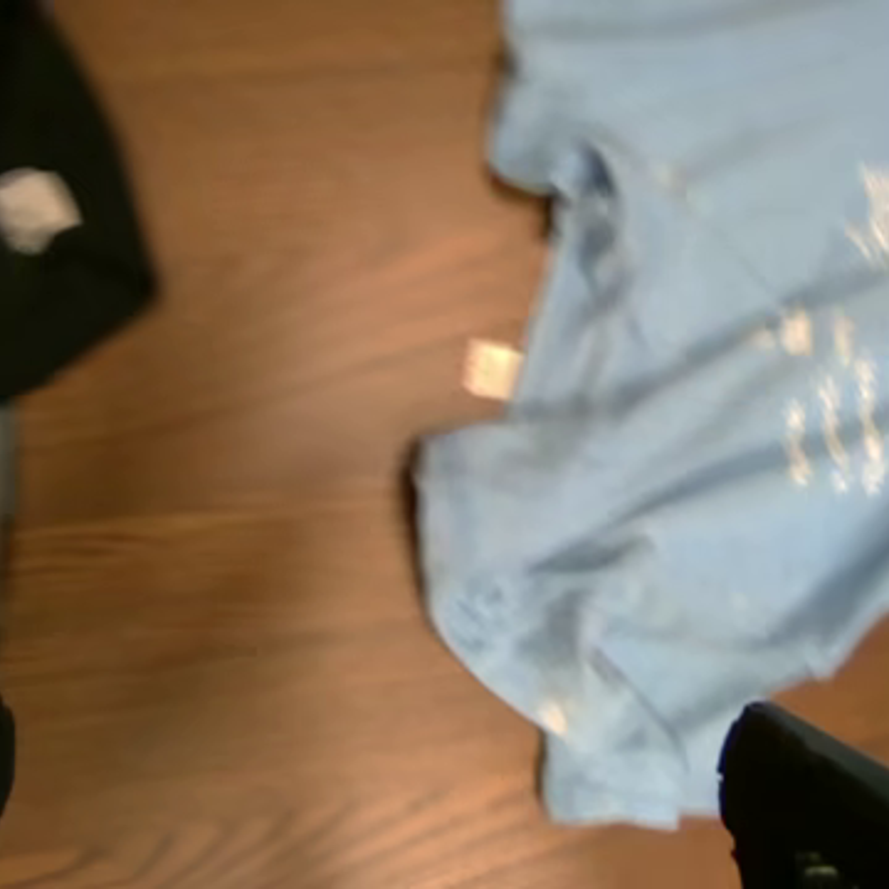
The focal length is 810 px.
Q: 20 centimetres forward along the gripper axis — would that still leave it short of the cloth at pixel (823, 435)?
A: Yes.
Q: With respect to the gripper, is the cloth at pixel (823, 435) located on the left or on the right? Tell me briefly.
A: Hmm, right.
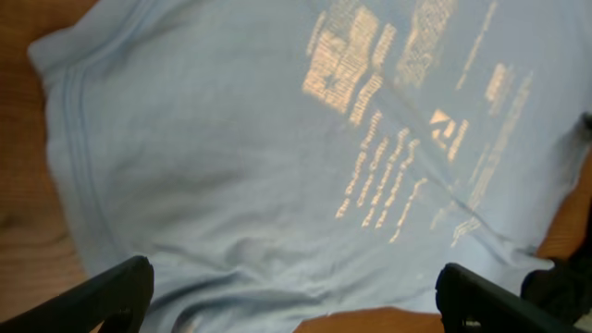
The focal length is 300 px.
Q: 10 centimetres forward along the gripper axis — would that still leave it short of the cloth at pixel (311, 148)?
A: Yes.
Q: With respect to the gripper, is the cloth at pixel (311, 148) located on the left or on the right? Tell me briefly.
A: Hmm, right.
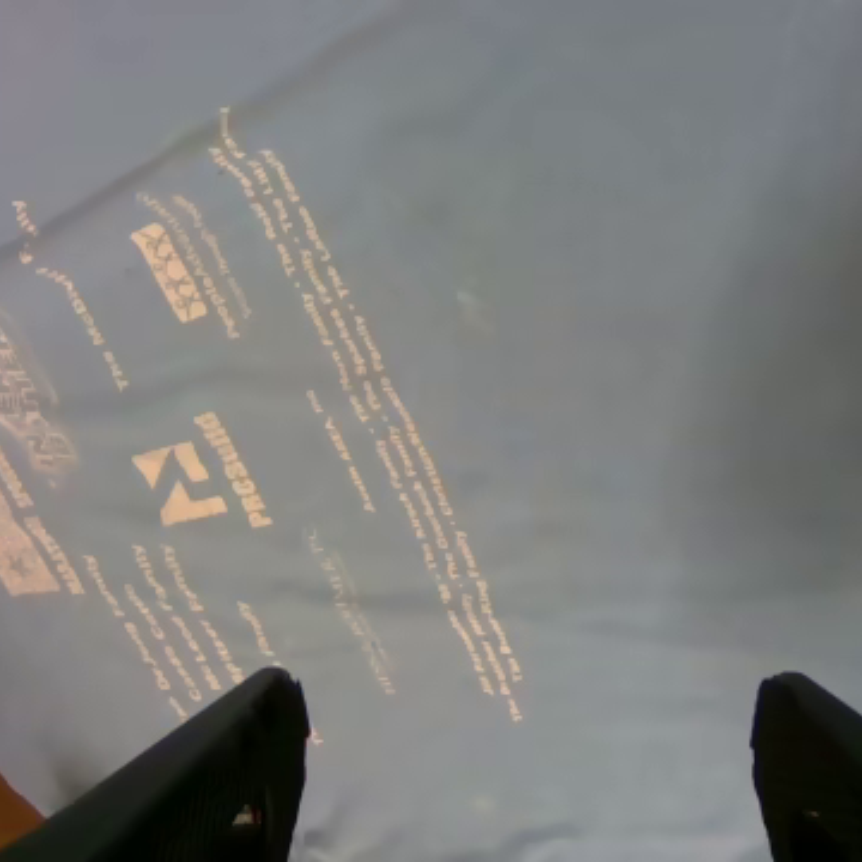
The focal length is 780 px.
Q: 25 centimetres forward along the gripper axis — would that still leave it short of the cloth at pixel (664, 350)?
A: No.
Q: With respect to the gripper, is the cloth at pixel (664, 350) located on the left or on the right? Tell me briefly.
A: Hmm, right.
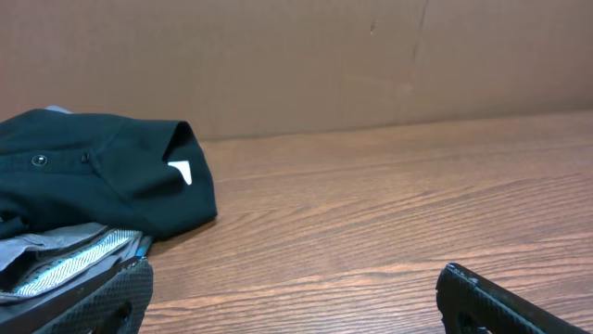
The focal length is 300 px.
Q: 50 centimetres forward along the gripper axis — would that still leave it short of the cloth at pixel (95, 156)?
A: No.
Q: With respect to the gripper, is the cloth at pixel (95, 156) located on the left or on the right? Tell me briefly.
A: Hmm, left.
